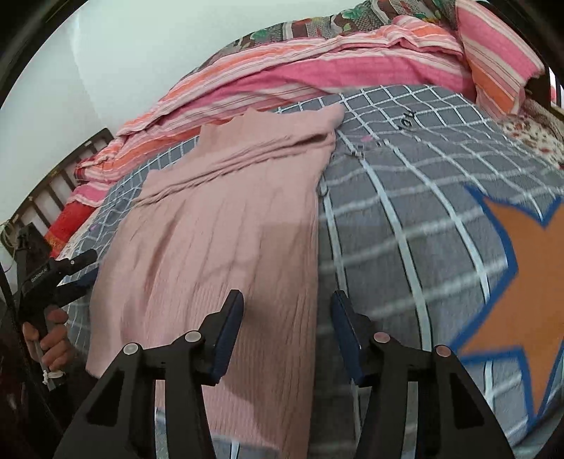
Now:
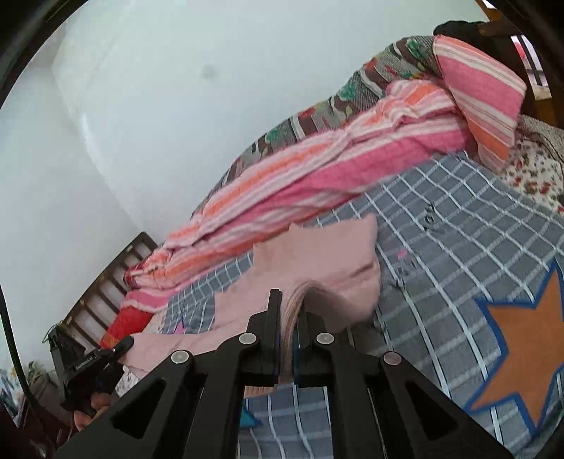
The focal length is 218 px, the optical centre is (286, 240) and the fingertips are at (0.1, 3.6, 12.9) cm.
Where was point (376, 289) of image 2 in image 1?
[325, 159]
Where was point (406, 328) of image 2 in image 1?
[358, 197]
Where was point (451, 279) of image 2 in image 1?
[427, 162]
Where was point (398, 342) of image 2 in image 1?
[343, 210]
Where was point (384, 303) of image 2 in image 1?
[331, 171]
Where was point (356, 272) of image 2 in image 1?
[303, 142]
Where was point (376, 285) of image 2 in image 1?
[326, 156]
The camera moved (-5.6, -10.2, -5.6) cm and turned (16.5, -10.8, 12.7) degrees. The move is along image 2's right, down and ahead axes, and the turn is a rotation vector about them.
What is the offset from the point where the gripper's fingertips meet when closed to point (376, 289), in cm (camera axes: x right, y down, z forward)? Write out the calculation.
Match in image 1: (325, 159)
Lens distortion: too large to triangulate
Depth ≈ 27.1 cm
Right of the camera ≈ 12.2 cm
Down from the camera ≈ 6.6 cm
From the fingertips = (right, down, depth) - fingertips = (12.2, 6.6, 27.1) - (0.1, 3.6, 12.9) = (12.1, 3.0, 14.2) cm
Between the fingers? no
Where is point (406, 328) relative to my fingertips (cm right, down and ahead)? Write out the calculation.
Match in image 1: (358, 197)
Lens distortion: too large to triangulate
Depth ≈ 20.0 cm
Right of the camera ≈ 13.3 cm
Down from the camera ≈ 9.7 cm
From the fingertips = (right, down, depth) - fingertips = (13.3, 9.7, 20.0) - (0.1, 3.6, 12.9) = (13.2, 6.1, 7.1) cm
Between the fingers? no
